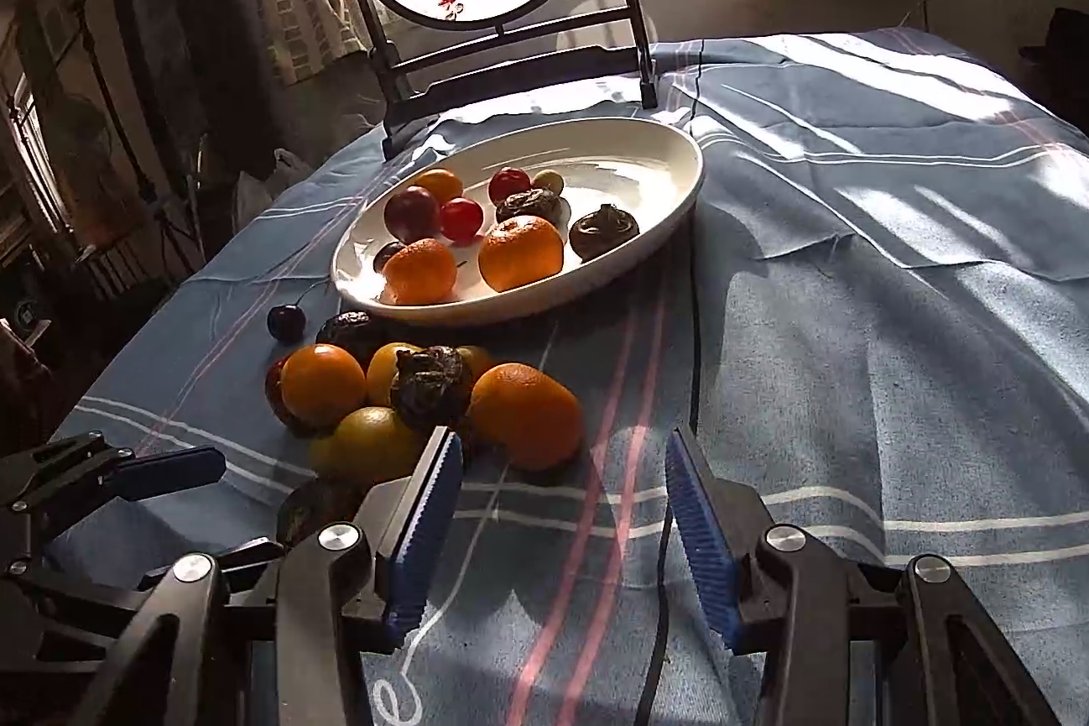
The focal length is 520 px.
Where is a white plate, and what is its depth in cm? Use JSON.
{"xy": [643, 167], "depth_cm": 36.3}
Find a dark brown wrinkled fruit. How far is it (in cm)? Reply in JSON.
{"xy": [606, 227], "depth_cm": 27.4}
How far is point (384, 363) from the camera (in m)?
0.221
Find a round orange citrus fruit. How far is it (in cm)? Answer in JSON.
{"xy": [321, 379], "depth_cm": 19.8}
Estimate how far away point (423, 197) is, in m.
0.353
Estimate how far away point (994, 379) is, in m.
0.149
